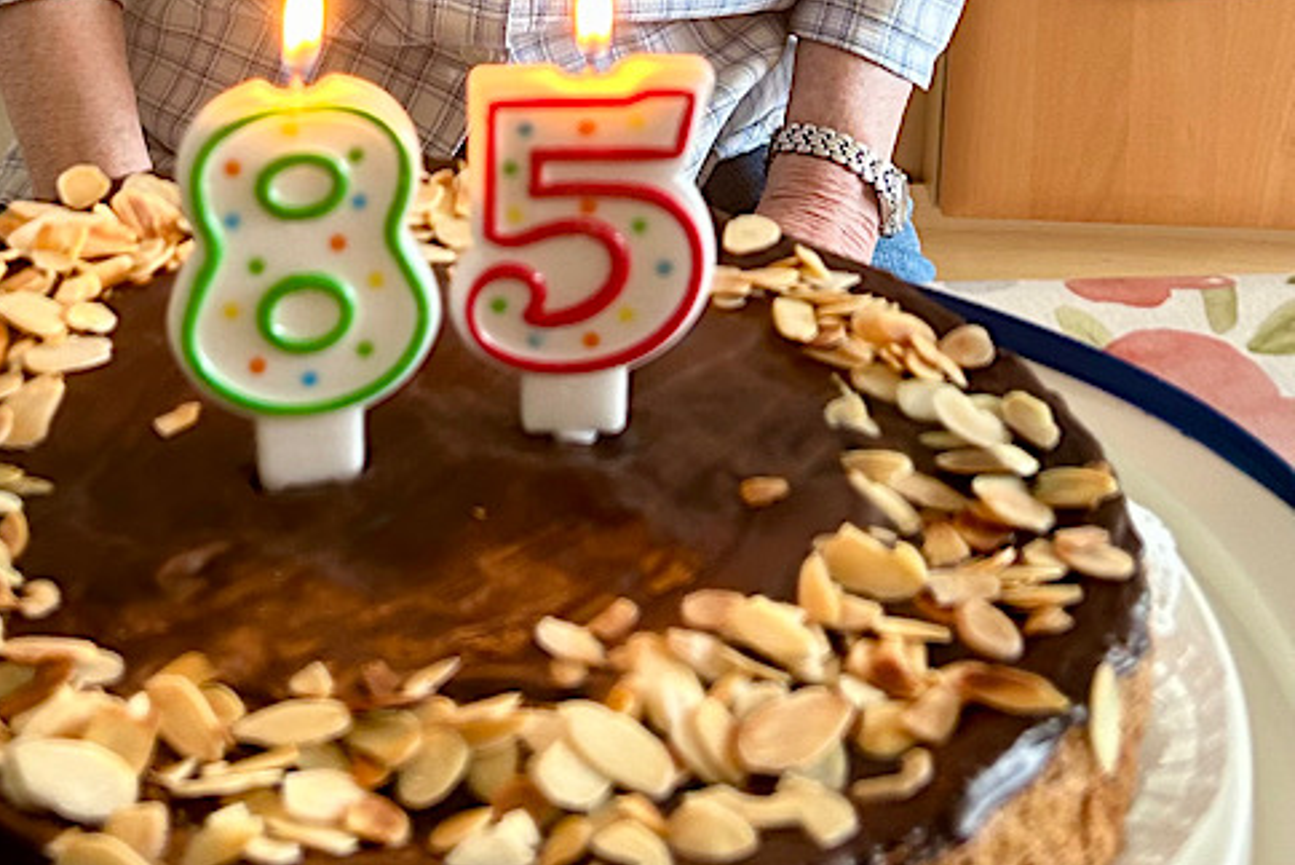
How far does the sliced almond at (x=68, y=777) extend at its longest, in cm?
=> 2.6 cm
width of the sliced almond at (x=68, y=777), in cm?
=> 1.4 cm
